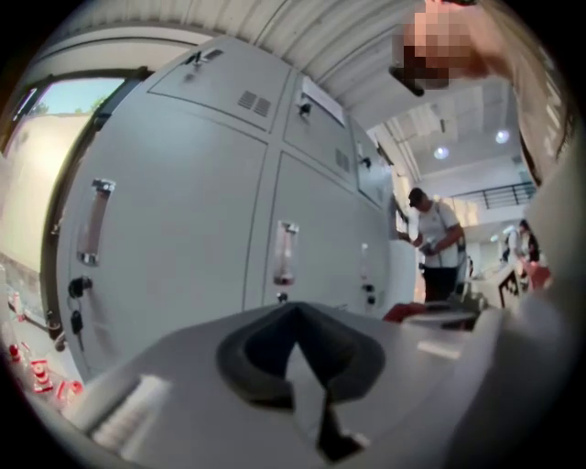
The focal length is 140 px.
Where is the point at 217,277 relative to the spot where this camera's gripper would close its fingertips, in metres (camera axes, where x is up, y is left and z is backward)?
(-0.003, 0.112, -0.059)

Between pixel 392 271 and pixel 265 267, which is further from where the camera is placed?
pixel 392 271

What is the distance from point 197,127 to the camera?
159mm

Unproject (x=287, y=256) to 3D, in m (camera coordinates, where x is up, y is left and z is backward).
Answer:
(-0.038, 0.013, -0.238)

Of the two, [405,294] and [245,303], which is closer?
[245,303]

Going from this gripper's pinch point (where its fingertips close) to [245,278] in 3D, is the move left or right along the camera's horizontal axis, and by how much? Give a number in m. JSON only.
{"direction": "left", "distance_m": 0.080}

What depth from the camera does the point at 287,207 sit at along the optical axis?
248 mm

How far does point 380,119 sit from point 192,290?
1930 millimetres

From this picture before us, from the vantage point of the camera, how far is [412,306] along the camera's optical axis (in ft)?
0.446

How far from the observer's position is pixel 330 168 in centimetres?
34.3

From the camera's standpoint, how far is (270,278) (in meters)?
0.215

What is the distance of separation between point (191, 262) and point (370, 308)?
0.523 meters

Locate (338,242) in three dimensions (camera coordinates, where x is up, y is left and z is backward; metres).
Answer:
(-0.017, -0.107, -0.328)

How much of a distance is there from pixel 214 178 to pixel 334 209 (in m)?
0.267

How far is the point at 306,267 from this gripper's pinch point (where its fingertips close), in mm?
152

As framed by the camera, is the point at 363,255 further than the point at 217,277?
Yes

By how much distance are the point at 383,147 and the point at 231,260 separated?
17.999 ft

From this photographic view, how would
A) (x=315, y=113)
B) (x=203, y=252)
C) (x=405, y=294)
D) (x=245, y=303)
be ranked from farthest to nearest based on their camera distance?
(x=405, y=294) > (x=315, y=113) > (x=245, y=303) > (x=203, y=252)

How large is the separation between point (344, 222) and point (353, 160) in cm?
26.0

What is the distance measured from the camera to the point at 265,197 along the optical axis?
22.4 centimetres

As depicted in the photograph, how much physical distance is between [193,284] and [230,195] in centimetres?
13.3

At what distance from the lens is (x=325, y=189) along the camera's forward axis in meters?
0.319

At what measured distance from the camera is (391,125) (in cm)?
304.5

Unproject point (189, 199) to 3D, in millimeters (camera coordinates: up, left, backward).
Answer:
(48, 139, -155)

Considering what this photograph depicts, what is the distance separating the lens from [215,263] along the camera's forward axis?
16.9 centimetres

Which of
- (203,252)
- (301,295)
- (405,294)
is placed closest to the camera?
(203,252)

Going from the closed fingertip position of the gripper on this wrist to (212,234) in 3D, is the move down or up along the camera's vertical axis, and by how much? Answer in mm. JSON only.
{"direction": "up", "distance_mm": 54}
